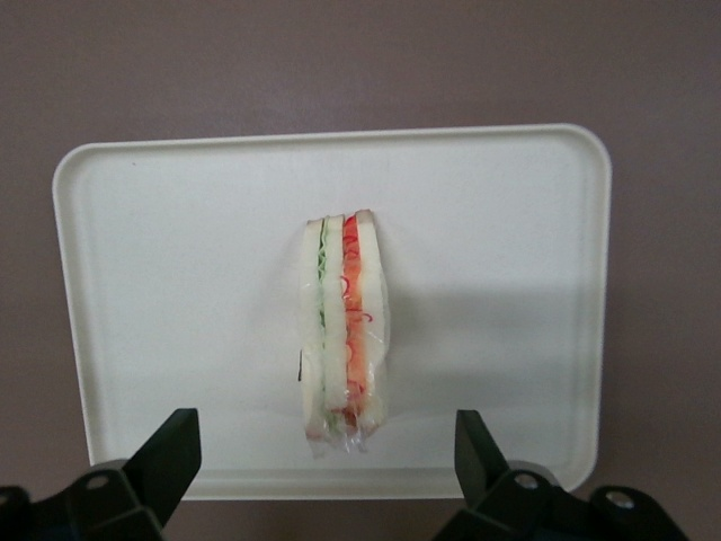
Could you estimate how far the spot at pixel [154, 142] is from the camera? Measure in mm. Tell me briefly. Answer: 298 millimeters, roughly.
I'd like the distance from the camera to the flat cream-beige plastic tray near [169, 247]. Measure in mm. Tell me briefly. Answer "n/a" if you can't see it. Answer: Maybe 315 millimeters.
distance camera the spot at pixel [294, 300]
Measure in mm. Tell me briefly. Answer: Depth: 317 millimeters.
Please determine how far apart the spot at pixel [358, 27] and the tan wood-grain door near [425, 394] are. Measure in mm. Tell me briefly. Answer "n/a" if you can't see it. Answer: n/a
